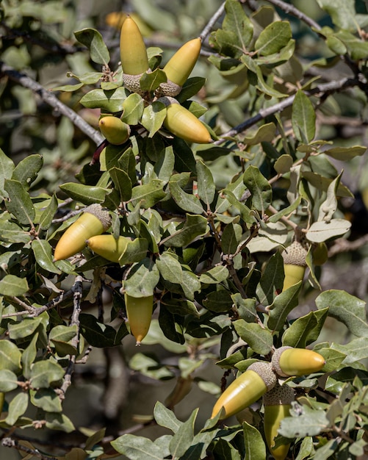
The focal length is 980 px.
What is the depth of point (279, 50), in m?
0.451
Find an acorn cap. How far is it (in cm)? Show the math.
Location: (278, 395)
Opposite edges: (263, 400), (293, 392)
Apparent size = sqrt((293 - 263)**2 + (400 - 392)**2) = 31 px
Physical size ~ 1.1 cm
Distance from the camera = focal length * physical size / apparent size = 980 * 1.1 / 31 = 34.8 cm
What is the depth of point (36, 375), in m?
0.331
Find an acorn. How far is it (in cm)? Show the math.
Location: (132, 55)
Opposite edges: (128, 15), (135, 92)
Apparent size = sqrt((135 - 128)**2 + (92 - 15)**2) = 77 px
Physical size ~ 2.9 cm
Distance from the camera = focal length * physical size / apparent size = 980 * 2.9 / 77 = 36.9 cm
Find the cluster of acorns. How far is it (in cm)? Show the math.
Location: (162, 92)
Opposite edges: (128, 16), (187, 141)
Apparent size = sqrt((187 - 128)**2 + (141 - 16)**2) = 138 px
Physical size ~ 5.2 cm
Distance from the camera = focal length * physical size / apparent size = 980 * 5.2 / 138 = 36.9 cm
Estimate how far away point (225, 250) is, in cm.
37.6
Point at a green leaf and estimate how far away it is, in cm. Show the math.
Location: (136, 447)
Opposite edges: (111, 441), (161, 454)
Apparent size = sqrt((161 - 111)**2 + (454 - 441)**2) = 52 px
Physical size ~ 1.9 cm
Distance from the camera = focal length * physical size / apparent size = 980 * 1.9 / 52 = 35.8 cm
